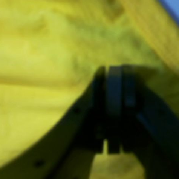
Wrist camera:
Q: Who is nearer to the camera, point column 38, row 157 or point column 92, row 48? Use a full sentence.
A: Between point column 38, row 157 and point column 92, row 48, the one closer to the camera is point column 38, row 157.
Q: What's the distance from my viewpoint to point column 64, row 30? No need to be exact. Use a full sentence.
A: The camera depth at point column 64, row 30 is 5 inches.
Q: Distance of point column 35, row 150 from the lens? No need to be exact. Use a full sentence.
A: Point column 35, row 150 lies at roughly 3 inches from the camera.
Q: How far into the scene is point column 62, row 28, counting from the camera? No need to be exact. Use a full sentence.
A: As far as I can tell, point column 62, row 28 is 5 inches from the camera.
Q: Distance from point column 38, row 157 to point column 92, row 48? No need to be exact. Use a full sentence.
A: A straight line from point column 92, row 48 to point column 38, row 157 would be 3 inches long.
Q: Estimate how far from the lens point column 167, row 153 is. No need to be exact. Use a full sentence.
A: The z-distance from the camera to point column 167, row 153 is 2 inches.
